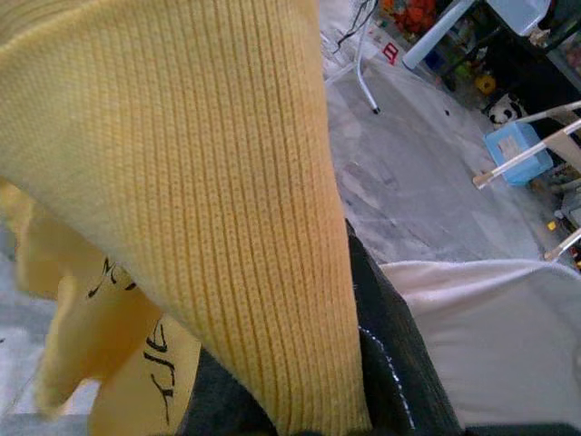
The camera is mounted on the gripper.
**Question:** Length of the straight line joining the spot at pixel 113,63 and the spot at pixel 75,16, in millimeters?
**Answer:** 10 millimeters

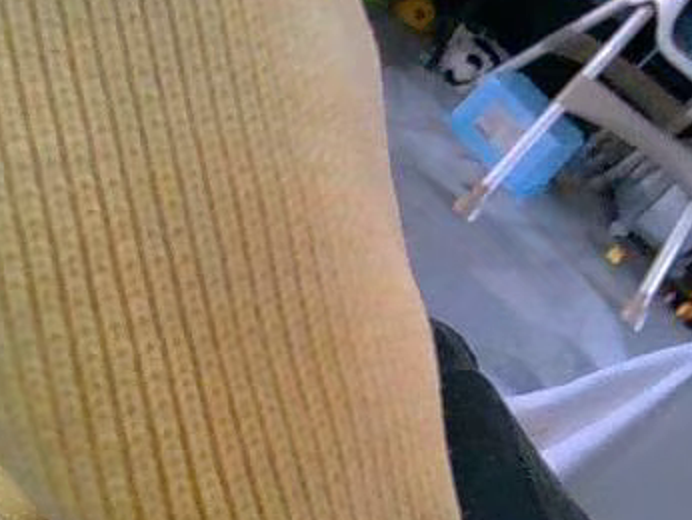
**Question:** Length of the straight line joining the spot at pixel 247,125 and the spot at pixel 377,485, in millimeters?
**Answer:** 29 millimeters

